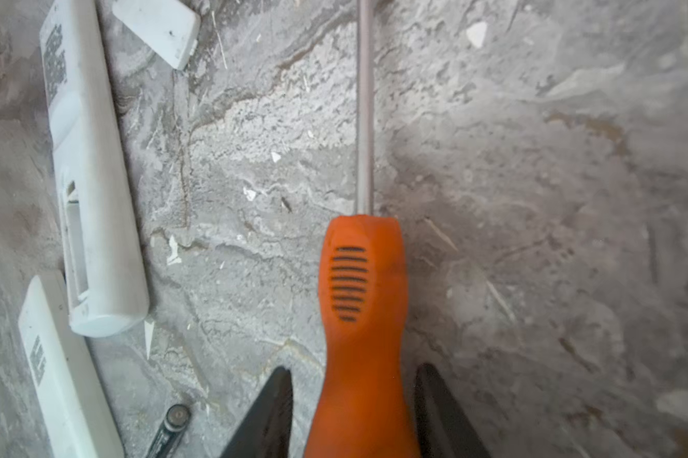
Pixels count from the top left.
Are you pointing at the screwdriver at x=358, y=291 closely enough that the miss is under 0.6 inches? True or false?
False.
